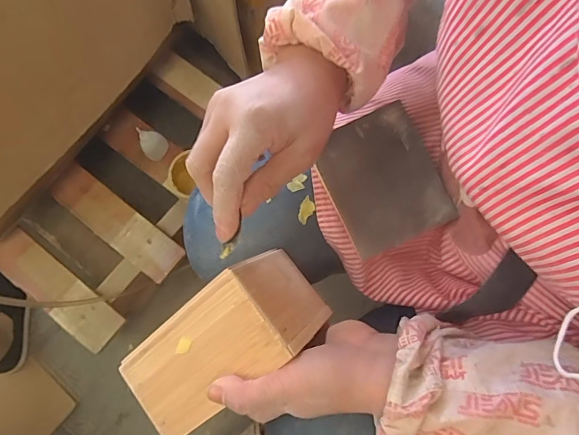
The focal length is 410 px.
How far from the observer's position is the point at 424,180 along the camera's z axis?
0.38 m

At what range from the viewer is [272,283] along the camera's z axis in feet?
1.09

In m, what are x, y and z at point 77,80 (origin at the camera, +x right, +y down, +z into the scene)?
(-0.310, -0.201, 0.608)

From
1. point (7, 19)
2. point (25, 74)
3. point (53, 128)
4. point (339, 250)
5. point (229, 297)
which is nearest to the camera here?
point (229, 297)

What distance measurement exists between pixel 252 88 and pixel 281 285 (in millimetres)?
156

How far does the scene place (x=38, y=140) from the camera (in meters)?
0.61

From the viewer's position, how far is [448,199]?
380mm

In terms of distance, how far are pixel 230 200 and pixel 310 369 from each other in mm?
130

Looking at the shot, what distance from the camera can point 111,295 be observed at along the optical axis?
2.352 feet

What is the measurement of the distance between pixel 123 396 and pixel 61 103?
0.54 metres

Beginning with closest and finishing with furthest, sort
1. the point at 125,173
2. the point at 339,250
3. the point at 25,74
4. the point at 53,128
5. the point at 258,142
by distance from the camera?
the point at 258,142 → the point at 339,250 → the point at 25,74 → the point at 53,128 → the point at 125,173

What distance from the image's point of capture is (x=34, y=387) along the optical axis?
2.640 ft

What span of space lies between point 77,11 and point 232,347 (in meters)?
0.51

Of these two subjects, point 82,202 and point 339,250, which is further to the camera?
point 82,202

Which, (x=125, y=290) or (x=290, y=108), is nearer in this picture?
(x=290, y=108)

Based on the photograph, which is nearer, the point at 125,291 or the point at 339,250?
the point at 339,250

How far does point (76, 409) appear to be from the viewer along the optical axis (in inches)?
31.46

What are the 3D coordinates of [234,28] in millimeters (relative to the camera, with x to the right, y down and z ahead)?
(-83, -283, 620)

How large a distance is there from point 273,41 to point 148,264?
20.32 inches

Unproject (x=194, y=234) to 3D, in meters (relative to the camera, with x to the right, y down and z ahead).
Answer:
(-0.094, 0.017, 0.408)

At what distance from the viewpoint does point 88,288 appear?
2.331ft

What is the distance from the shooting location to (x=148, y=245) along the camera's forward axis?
725 mm

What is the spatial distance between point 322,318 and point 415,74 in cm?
26.7
